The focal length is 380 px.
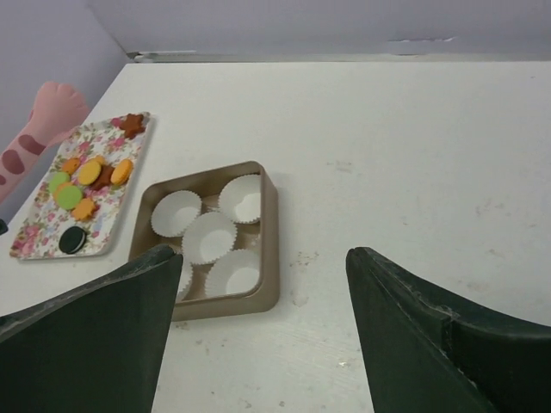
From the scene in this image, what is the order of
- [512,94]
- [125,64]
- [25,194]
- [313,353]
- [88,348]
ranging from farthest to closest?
[125,64] > [25,194] > [512,94] > [313,353] > [88,348]

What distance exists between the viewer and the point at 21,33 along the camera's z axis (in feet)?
2.280

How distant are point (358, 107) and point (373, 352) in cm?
48.5

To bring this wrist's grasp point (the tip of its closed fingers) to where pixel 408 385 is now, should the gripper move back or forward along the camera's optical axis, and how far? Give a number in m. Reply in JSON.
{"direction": "back", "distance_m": 0.059}

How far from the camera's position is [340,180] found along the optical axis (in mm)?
499

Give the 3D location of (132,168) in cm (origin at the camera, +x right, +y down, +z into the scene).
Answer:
(-24.3, -6.5, 62.7)

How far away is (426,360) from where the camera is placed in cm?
8.0

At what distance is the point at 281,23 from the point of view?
2.144 ft

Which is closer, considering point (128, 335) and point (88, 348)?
point (88, 348)

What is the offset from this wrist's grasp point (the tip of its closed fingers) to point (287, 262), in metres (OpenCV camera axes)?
(0.021, 0.051, 0.312)

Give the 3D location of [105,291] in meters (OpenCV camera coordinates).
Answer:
(-0.042, 0.021, 0.092)

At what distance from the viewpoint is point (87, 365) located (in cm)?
7.7

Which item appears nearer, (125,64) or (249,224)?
(249,224)

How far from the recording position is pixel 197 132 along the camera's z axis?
0.648m

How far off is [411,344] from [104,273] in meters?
0.549

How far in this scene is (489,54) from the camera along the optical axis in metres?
0.534

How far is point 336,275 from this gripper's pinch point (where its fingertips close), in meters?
0.299

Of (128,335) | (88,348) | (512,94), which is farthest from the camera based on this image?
(512,94)

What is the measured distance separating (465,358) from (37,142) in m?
0.403

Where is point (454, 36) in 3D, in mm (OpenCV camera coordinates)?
(265, -253, 554)

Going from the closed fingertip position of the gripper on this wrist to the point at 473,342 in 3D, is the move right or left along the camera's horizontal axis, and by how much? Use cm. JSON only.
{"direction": "right", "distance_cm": 3.8}

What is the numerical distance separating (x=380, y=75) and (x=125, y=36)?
60.8 cm

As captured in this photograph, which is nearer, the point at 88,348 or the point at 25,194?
the point at 88,348

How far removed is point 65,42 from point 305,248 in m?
0.695

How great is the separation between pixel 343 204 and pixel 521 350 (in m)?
0.432

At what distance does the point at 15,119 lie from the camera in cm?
71.4

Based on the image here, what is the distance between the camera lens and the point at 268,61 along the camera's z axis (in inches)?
27.54
